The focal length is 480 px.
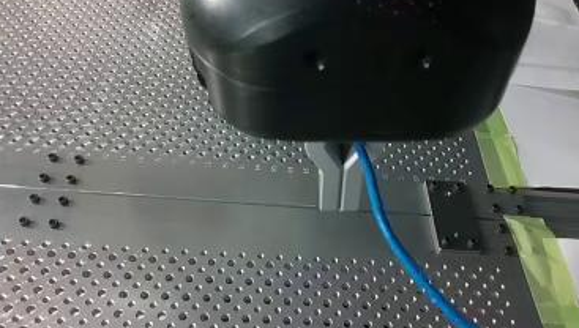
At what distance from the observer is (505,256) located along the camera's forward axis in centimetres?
53.2

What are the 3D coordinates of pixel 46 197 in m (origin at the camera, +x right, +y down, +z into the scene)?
(-0.265, 0.037, 0.532)

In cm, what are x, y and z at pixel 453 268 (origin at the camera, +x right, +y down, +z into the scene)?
(17.9, 11.4, 51.5)

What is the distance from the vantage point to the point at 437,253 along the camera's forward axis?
52.7cm

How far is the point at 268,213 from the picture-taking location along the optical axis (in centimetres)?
54.4

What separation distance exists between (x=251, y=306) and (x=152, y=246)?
124 mm

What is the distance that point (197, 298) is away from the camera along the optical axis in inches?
18.45

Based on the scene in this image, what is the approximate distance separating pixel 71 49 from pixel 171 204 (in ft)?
1.040

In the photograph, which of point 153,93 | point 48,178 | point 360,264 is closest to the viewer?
point 360,264

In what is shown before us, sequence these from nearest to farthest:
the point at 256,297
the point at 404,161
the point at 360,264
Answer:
the point at 256,297 < the point at 360,264 < the point at 404,161

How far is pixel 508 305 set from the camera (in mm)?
490

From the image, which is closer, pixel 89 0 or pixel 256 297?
pixel 256 297

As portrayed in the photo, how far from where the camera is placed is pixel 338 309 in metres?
0.472

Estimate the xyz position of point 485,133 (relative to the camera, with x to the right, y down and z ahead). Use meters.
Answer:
(0.272, -0.043, 0.663)

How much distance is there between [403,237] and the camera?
53.8 cm

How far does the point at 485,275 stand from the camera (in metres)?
0.513

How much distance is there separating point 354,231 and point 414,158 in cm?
14.7

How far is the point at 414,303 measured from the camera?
1.586ft

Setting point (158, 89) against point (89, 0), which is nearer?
point (158, 89)

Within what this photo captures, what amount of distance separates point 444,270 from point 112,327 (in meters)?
0.340

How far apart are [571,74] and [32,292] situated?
82.2 cm

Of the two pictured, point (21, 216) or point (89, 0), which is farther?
point (89, 0)

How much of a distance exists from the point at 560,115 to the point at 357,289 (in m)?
0.442
